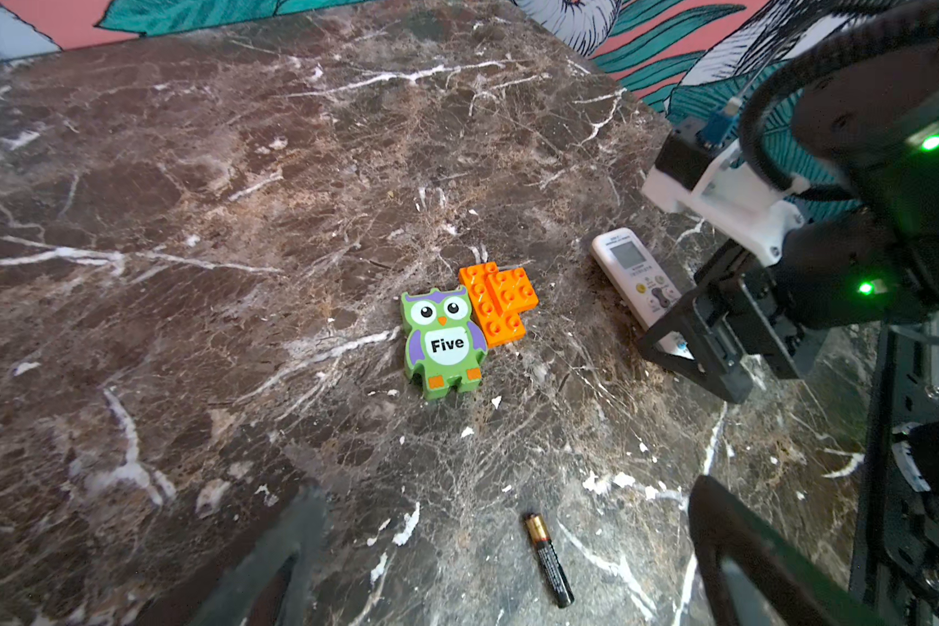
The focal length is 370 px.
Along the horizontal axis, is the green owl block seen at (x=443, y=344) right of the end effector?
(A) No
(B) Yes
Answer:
(A)
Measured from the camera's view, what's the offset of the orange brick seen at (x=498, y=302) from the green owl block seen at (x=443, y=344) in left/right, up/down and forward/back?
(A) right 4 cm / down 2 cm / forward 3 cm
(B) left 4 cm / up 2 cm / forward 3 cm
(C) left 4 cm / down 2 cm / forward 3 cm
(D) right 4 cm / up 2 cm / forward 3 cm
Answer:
(D)
